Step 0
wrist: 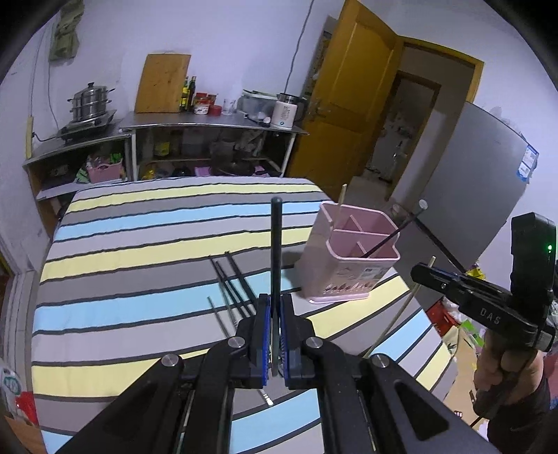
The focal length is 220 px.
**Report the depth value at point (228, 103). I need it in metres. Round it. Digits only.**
1.27

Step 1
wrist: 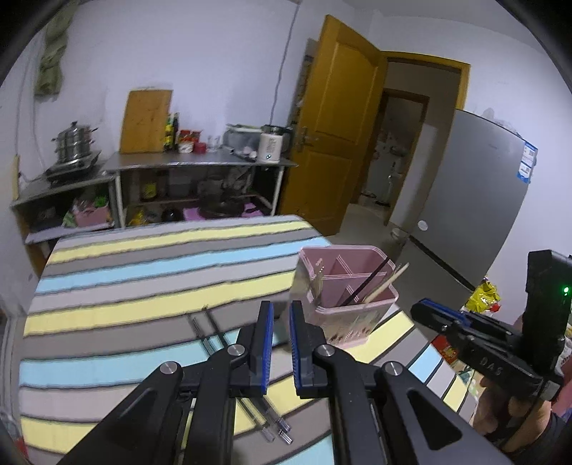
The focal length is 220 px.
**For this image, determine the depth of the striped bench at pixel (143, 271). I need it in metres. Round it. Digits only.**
0.38

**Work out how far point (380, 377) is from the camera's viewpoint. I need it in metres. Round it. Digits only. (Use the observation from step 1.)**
0.06

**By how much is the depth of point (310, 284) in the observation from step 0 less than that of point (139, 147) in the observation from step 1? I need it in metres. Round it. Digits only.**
0.75

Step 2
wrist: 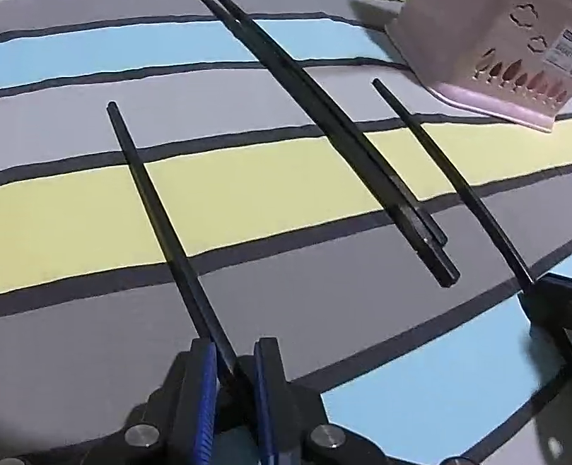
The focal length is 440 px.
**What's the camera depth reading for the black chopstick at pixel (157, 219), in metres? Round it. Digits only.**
0.15

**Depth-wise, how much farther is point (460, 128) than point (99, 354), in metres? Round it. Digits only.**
0.13

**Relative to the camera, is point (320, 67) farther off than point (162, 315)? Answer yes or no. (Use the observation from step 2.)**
yes

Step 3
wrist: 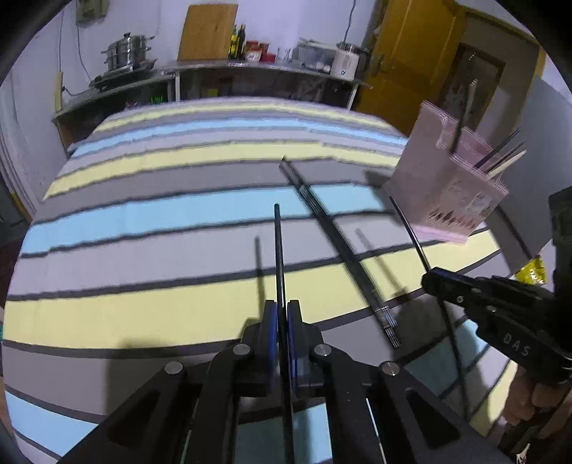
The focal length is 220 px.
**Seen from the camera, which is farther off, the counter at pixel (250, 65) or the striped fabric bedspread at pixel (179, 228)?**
counter

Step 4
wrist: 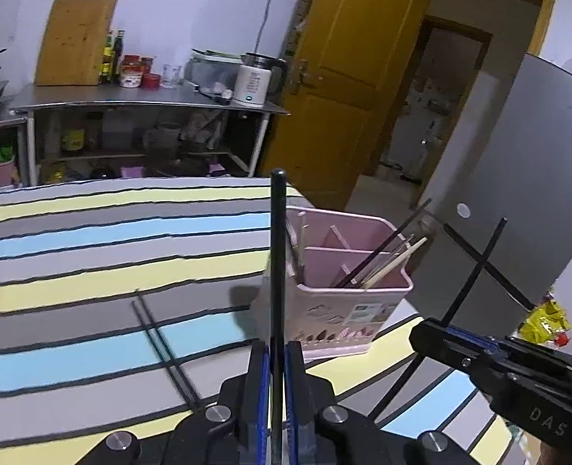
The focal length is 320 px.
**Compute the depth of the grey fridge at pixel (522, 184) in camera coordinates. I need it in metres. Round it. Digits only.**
0.88

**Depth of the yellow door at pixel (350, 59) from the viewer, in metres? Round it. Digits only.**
1.55

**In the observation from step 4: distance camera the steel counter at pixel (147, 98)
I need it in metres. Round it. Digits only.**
1.11

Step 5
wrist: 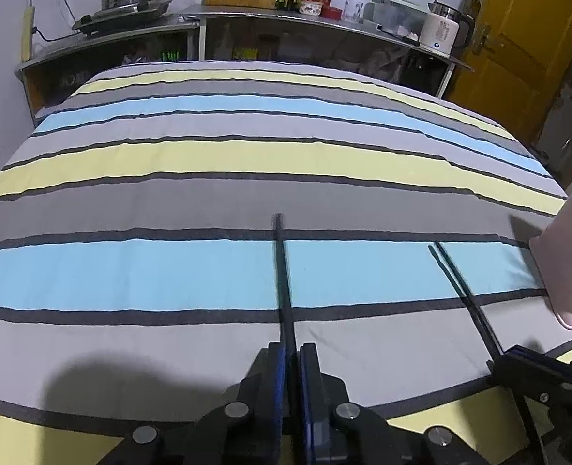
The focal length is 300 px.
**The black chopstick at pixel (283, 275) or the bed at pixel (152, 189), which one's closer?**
black chopstick

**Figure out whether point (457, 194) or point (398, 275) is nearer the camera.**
point (398, 275)

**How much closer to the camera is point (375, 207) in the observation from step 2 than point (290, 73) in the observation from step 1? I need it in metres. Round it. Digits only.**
1.18

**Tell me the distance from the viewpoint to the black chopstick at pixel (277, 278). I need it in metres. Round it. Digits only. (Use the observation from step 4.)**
0.10

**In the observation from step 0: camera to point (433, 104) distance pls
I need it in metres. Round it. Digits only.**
1.81

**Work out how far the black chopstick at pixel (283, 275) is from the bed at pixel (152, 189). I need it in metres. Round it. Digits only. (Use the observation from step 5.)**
0.11

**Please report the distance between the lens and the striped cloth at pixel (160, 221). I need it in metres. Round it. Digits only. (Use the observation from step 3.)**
0.18

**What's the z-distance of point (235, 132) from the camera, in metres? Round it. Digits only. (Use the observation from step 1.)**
1.30

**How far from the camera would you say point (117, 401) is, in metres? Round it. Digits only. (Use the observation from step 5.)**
0.10

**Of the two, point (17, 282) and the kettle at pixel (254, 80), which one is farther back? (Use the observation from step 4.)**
kettle at pixel (254, 80)

